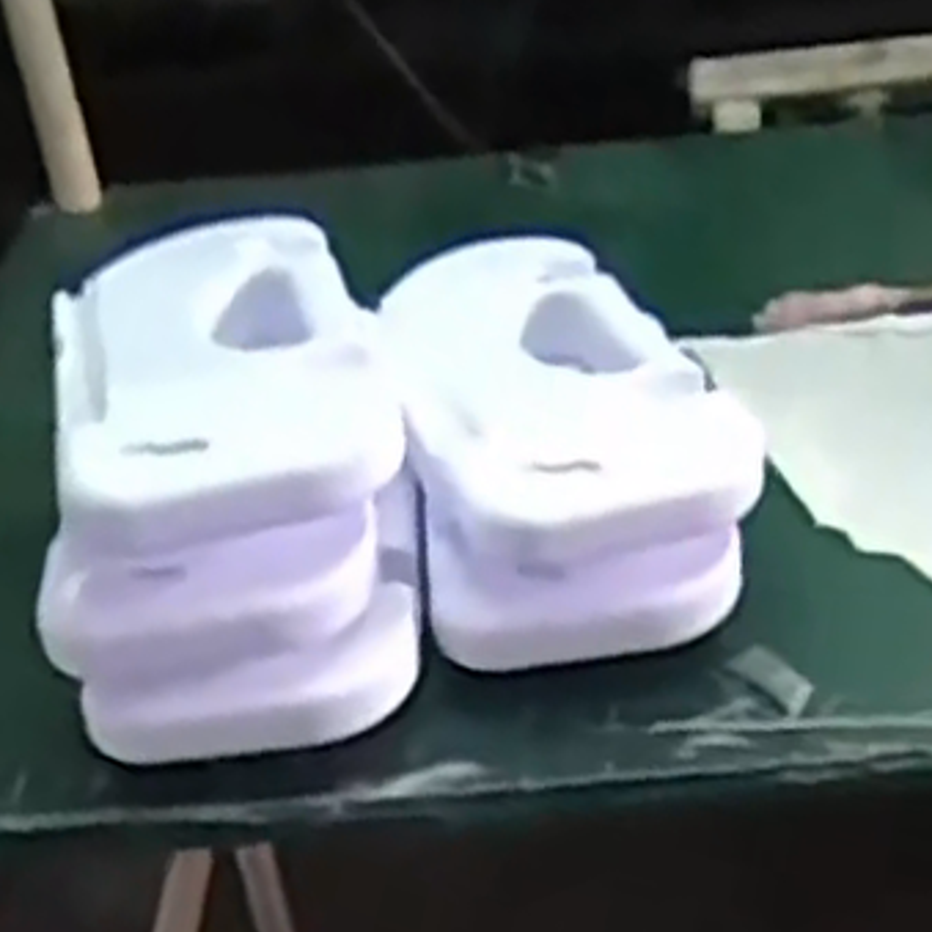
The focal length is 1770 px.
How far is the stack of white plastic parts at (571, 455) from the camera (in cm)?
72.9
